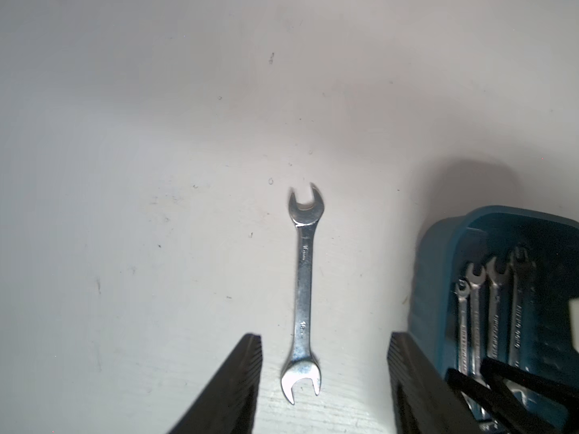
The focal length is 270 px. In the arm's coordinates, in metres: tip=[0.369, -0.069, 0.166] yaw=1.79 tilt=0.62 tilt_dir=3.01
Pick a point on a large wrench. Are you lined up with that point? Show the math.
Large wrench: at (300, 368)
Spot straight below the gripper: (288, 270)
Gap right in the picture ≈ 0.011 m
Gap up in the picture ≈ -0.079 m
Picture right, in the arm's axes = (cos(yaw), sin(yaw)) = (cos(1.79), sin(1.79)) = (-0.217, 0.976)
Picture up, in the arm's axes = (-sin(yaw), cos(yaw)) = (-0.976, -0.217)
Move = gap right × picture right + gap up × picture up = 0.011 × (-0.217, 0.976) + (-0.079) × (-0.976, -0.217) = (0.075, 0.028) m
Goal = tip + move = (0.369, -0.069) + (0.075, 0.028) = (0.444, -0.041) m
Length of the move = √(0.075² + 0.028²) = 0.080 m
Lined up (within 0.02 m)? 0.080 ≥ 0.02, so no
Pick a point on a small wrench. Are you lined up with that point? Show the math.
Small wrench: at (498, 278)
Spot straight below the gripper: (288, 270)
Gap right in the picture ≈ 0.218 m
Gap up in the picture ≈ -0.017 m
Picture right, in the arm's axes = (cos(yaw), sin(yaw)) = (cos(1.79), sin(1.79)) = (-0.217, 0.976)
Picture up, in the arm's axes = (-sin(yaw), cos(yaw)) = (-0.976, -0.217)
Move = gap right × picture right + gap up × picture up = 0.218 × (-0.217, 0.976) + (-0.017) × (-0.976, -0.217) = (-0.031, 0.216) m
Goal = tip + move = (0.369, -0.069) + (-0.031, 0.216) = (0.338, 0.147) m
Length of the move = √((-0.031)² + 0.216²) = 0.218 m
Lined up (within 0.02 m)? 0.218 ≥ 0.02, so no
